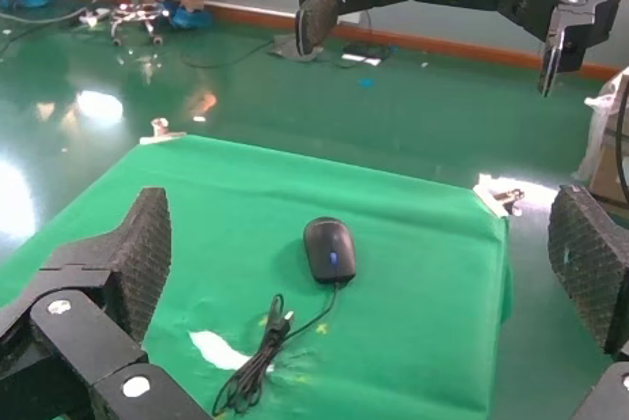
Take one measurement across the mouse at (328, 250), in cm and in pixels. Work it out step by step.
Actual span ≈ 5.9 cm
Endpoints: (307, 255), (354, 246)
Apparent span = √((354 - 307)² + (255 - 246)²) = 48 px
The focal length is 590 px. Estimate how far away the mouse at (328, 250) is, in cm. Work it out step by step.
Distance from the camera = focal length × actual span / apparent span = 590 × 5.9 / 48 = 72.5 cm
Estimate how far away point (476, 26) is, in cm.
314.1
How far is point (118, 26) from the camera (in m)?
3.48
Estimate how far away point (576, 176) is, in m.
2.26
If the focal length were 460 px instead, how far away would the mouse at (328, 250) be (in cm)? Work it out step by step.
Distance from the camera = focal length × actual span / apparent span = 460 × 5.9 / 48 = 56.5 cm
